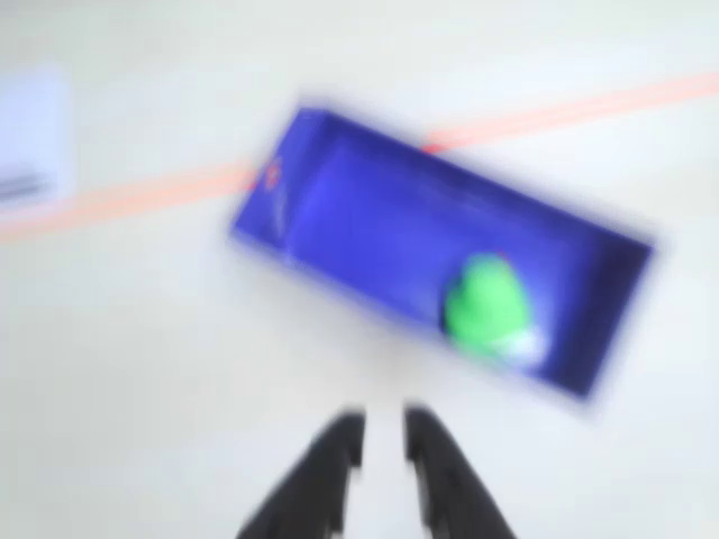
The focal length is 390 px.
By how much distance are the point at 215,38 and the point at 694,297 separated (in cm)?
47.2

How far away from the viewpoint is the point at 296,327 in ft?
0.990

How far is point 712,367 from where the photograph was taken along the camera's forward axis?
253 mm

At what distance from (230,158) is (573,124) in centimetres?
29.5

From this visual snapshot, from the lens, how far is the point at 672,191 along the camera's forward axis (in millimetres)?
301

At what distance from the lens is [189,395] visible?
0.295m

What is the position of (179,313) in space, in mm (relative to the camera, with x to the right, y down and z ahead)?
(-122, 16, 320)

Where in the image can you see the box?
[371,215]

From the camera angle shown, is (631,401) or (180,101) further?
(180,101)

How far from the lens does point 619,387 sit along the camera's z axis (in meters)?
0.256

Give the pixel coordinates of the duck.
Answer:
[487,304]

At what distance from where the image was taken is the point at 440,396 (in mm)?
269

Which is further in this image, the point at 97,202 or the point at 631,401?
the point at 97,202

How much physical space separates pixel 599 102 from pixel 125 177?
0.424 meters

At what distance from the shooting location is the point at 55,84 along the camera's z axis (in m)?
0.404

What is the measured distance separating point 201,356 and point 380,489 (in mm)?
162

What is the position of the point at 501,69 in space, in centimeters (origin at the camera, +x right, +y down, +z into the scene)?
(15.5, -20.2, 35.0)

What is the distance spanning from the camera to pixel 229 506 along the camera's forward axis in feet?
0.864
